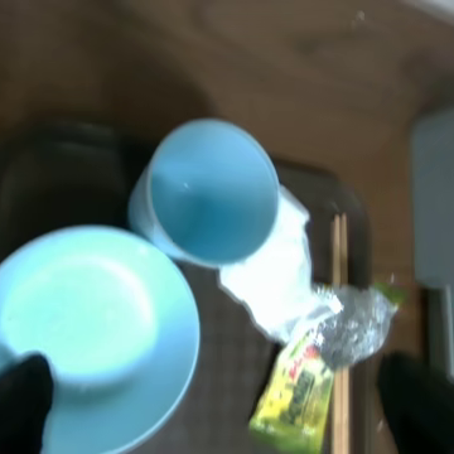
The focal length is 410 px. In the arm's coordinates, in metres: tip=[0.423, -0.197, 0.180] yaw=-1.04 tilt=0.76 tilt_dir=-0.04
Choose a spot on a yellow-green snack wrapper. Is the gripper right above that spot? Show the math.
Yellow-green snack wrapper: pixel (290, 418)
Where the gripper would land: (79, 322)
Gap right in the image: about 0.153 m
Gap up in the image: about -0.071 m
Image right, in the arm's axes = (cos(yaw), sin(yaw)) = (cos(-1.04), sin(-1.04)) = (0.506, -0.862)
Image up, in the arm's axes = (-sin(yaw), cos(yaw)) = (0.862, 0.506)
Move = gap right * image right + gap up * image up = 0.153 * (0.506, -0.862) + (-0.071) * (0.862, 0.506) = (0.016, -0.168) m
Goal = tip + move = (0.423, -0.197) + (0.016, -0.168) = (0.439, -0.365) m
Distance to move = sqrt(0.016^2 + (-0.168)^2) = 0.169 m
Lined up (within 0.02 m)? 0.169 >= 0.02, so no
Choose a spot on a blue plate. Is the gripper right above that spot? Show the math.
Blue plate: pixel (85, 302)
Where the gripper would land: (79, 322)
Gap right in the image: about 0.003 m
Gap up in the image: about 0.012 m
Image right, in the arm's axes = (cos(yaw), sin(yaw)) = (cos(-1.04), sin(-1.04)) = (0.506, -0.862)
Image up, in the arm's axes = (-sin(yaw), cos(yaw)) = (0.862, 0.506)
Move = gap right * image right + gap up * image up = 0.003 * (0.506, -0.862) + 0.012 * (0.862, 0.506) = (0.012, 0.003) m
Goal = tip + move = (0.423, -0.197) + (0.012, 0.003) = (0.435, -0.194) m
Distance to move = sqrt(0.012^2 + 0.003^2) = 0.012 m
Lined up (within 0.02 m)? 0.012 < 0.02, so yes
